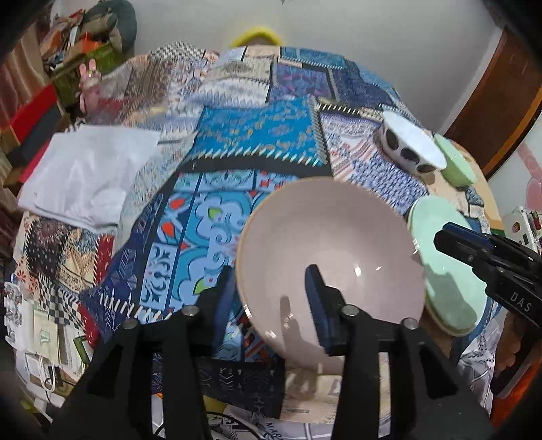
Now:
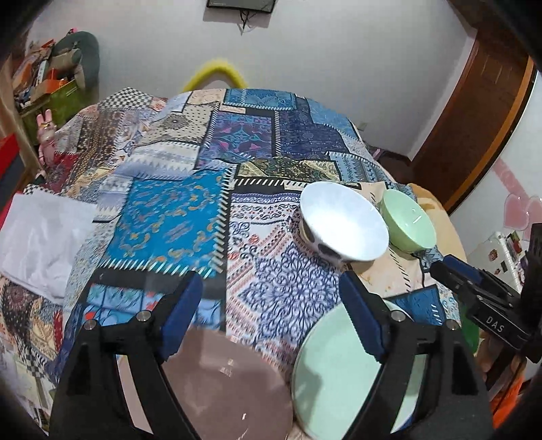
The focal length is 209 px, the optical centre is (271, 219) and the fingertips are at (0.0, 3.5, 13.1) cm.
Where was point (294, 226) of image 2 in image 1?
[376, 141]
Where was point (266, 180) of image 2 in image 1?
[345, 108]
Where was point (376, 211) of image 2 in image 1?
[434, 142]
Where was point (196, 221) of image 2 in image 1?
[295, 125]
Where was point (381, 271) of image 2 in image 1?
[442, 189]
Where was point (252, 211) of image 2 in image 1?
[339, 127]
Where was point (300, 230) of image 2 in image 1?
[382, 143]
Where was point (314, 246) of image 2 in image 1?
[396, 154]
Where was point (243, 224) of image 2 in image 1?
[335, 134]
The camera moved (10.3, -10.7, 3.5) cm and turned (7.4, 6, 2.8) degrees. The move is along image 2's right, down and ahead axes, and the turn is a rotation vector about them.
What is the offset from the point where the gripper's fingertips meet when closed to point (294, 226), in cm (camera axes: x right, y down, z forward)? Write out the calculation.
In image 1: (376, 141)
Lens distortion: too large to triangulate
Estimated depth ≈ 29.8 cm
Right of the camera = (x - centre x) × depth / focal length = (294 - 271) × 29.8 / 209 = 3.3 cm
Down from the camera = (y - centre y) × depth / focal length = (226 - 219) × 29.8 / 209 = 1.0 cm
Offset = (right, down, depth) - fingertips = (3.3, 1.0, 29.8) - (0.0, 3.5, 13.1) = (3.3, -2.5, 16.7) cm
Would closing now pinch that exact spot? no
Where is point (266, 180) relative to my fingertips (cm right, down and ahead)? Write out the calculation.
In image 1: (345, 108)
Lens distortion: too large to triangulate
Estimated depth ≈ 34.6 cm
Right of the camera = (x - centre x) × depth / focal length = (266 - 271) × 34.6 / 209 = -0.8 cm
Down from the camera = (y - centre y) × depth / focal length = (180 - 219) × 34.6 / 209 = -6.5 cm
Offset = (right, down, depth) - fingertips = (-0.8, -6.5, 34.6) - (0.0, 3.5, 13.1) = (-0.8, -10.0, 21.5) cm
Would closing now pinch that exact spot? no
